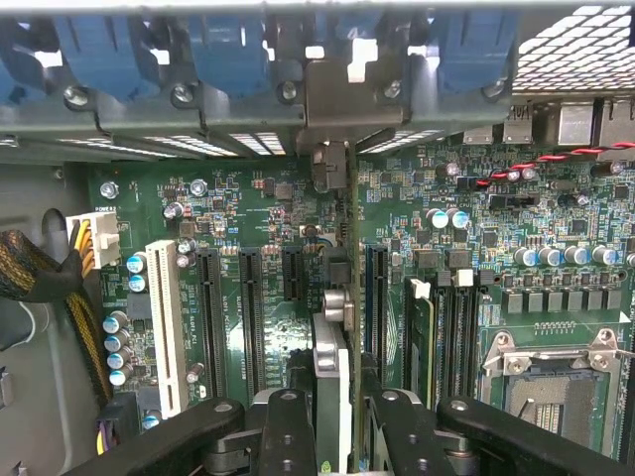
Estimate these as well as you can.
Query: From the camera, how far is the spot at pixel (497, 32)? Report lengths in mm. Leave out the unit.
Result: 61
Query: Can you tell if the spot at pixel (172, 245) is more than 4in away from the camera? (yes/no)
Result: yes
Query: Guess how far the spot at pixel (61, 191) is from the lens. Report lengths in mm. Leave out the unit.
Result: 174
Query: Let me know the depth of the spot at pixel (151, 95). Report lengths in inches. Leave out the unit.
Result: 2.9
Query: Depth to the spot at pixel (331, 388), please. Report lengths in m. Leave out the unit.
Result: 0.119
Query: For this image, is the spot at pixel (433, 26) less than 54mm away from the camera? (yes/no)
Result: no
